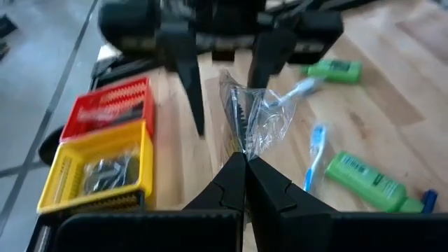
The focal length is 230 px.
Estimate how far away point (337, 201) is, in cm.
28.0
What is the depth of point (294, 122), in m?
0.361
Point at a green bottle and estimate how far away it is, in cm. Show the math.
Location: (375, 187)
Edges: (367, 200), (383, 174)
Size in the image = √((383 − 367)² + (200 − 174)²) = 31 px
Real size ≈ 3.6 cm
Depth = focal length × real size / size in the image = 230 × 3.6 / 31 = 26.7 cm
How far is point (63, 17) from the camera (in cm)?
348.3
